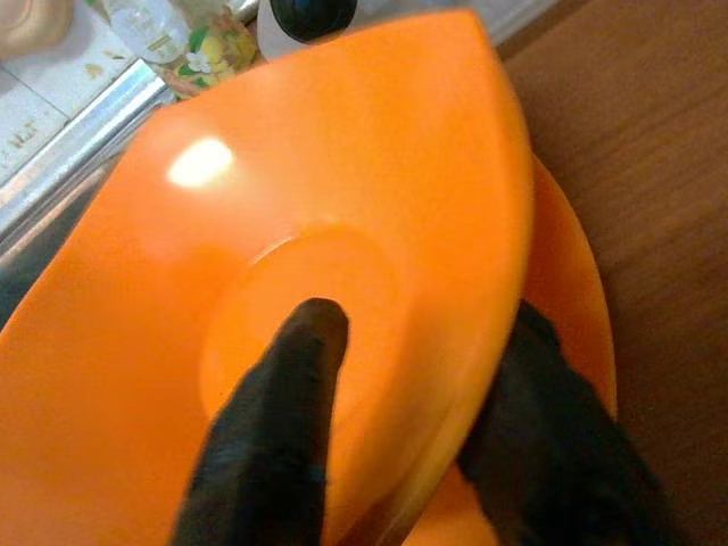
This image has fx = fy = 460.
the spot at pixel (x=661, y=163) or the spot at pixel (x=47, y=211) in front	The spot at pixel (x=661, y=163).
3D dist the spot at pixel (x=481, y=31) to the spot at pixel (x=661, y=163)	78 mm.
viewer distance to the spot at pixel (x=481, y=31)	117 mm.
the spot at pixel (x=215, y=32)/the spot at pixel (x=182, y=151) farther from lens	The spot at pixel (x=215, y=32).
deeper object, the spot at pixel (x=187, y=345) vs the spot at pixel (x=590, y=281)	The spot at pixel (x=187, y=345).
distance between the spot at pixel (x=182, y=151) and the spot at pixel (x=187, y=345)	88 mm.
the spot at pixel (x=47, y=211) / the spot at pixel (x=215, y=32) distance	272 mm.
